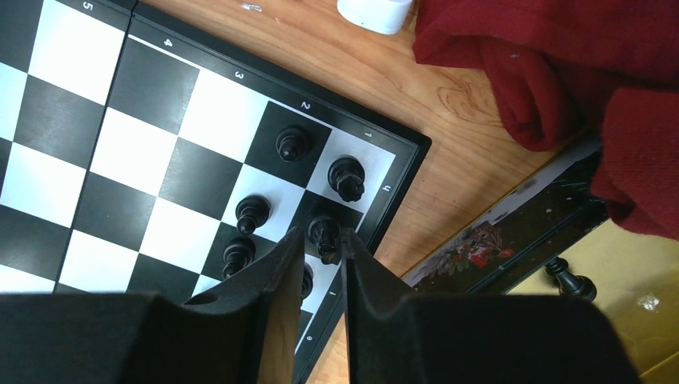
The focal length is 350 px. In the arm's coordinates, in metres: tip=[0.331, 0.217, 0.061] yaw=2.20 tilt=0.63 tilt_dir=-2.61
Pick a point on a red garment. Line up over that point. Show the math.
Red garment: at (562, 52)
Spot straight below the gripper: (321, 221)
Offset right in the image: about 0.082 m
Offset up in the image: about 0.073 m
Image right, in the arm's axes = (cos(yaw), sin(yaw)) = (cos(2.20), sin(2.20)) = (-0.589, 0.808)
Image up, in the arm's axes = (-sin(yaw), cos(yaw)) = (-0.808, -0.589)
Move = offset right * image right + offset up * image up = 0.082 * (-0.589, 0.808) + 0.073 * (-0.808, -0.589) = (-0.107, 0.023) m
Goal = tip + move = (0.331, 0.217) + (-0.107, 0.023) = (0.224, 0.240) m
Distance to move = sqrt((-0.107)^2 + 0.023^2) = 0.109 m
Lined up before the move (within 0.02 m)? 0.109 >= 0.02, so no
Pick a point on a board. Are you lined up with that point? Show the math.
Board: at (147, 111)
Spot straight below the gripper: (321, 221)
Offset right in the image: about -0.078 m
Offset up in the image: about 0.051 m
Image right, in the arm's axes = (cos(yaw), sin(yaw)) = (cos(2.20), sin(2.20)) = (-0.589, 0.808)
Image up, in the arm's axes = (-sin(yaw), cos(yaw)) = (-0.808, -0.589)
Move = offset right * image right + offset up * image up = -0.078 * (-0.589, 0.808) + 0.051 * (-0.808, -0.589) = (0.005, -0.093) m
Goal = tip + move = (0.331, 0.217) + (0.005, -0.093) = (0.336, 0.124) m
Distance to move = sqrt(0.005^2 + (-0.093)^2) = 0.093 m
Lined up (within 0.02 m)? 0.093 >= 0.02, so no
